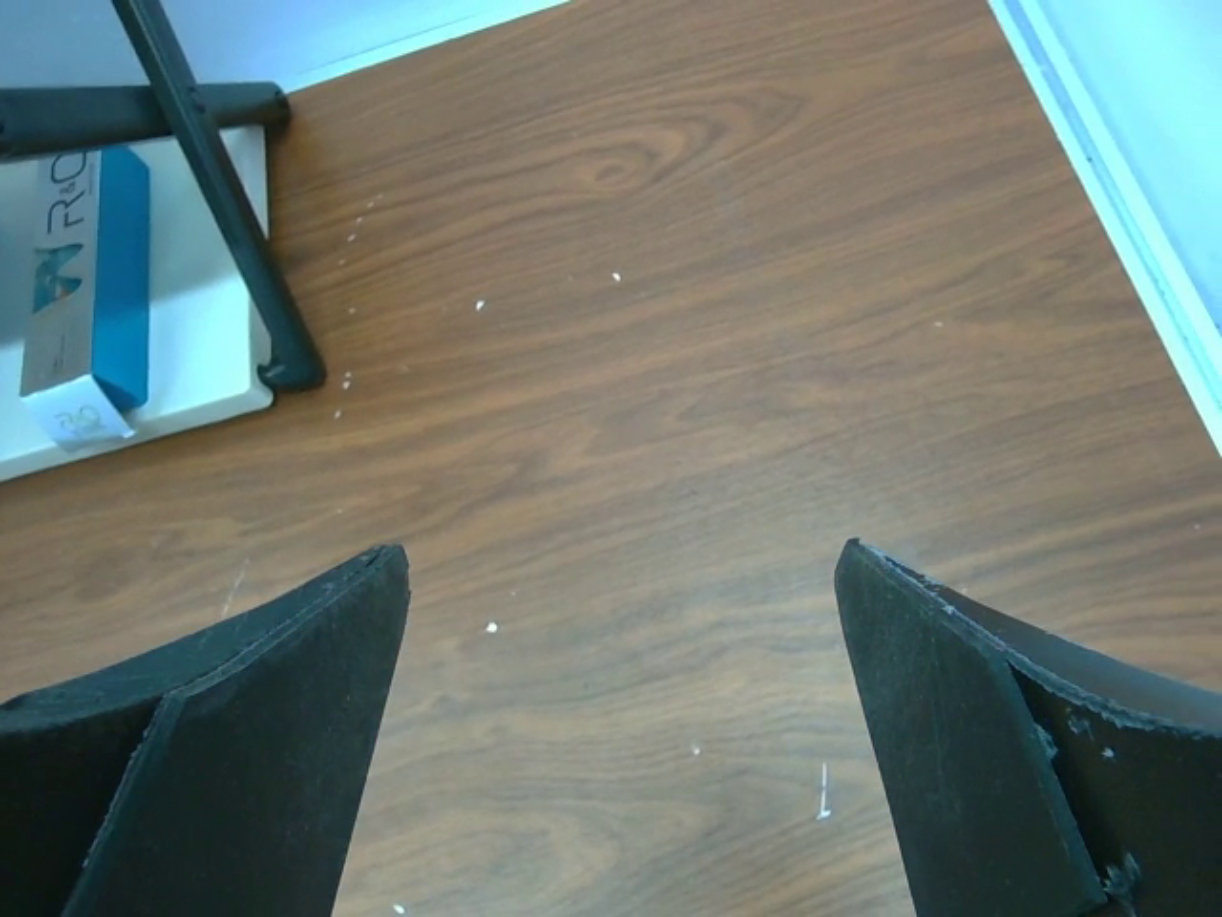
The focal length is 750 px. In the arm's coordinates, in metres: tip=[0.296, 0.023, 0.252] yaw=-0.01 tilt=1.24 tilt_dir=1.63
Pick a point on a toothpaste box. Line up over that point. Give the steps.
Toothpaste box: pixel (86, 333)
Spot straight below the gripper: (715, 674)
Error right in the image ≈ -0.339 m
Error up in the image ≈ 0.183 m
Image right, in the arm's axes = (cos(yaw), sin(yaw)) = (cos(-0.01), sin(-0.01)) = (1.000, -0.010)
Image up, in the arm's axes = (-sin(yaw), cos(yaw)) = (0.010, 1.000)
Move = error right × image right + error up × image up = -0.339 × (1.000, -0.010) + 0.183 × (0.010, 1.000) = (-0.337, 0.186) m
New position = tip + move = (0.296, 0.023) + (-0.337, 0.186) = (-0.041, 0.209) m
Distance to move = √((-0.337)² + 0.186²) = 0.385 m
Already lined up (within 0.02 m)? 0.385 ≥ 0.02, so no
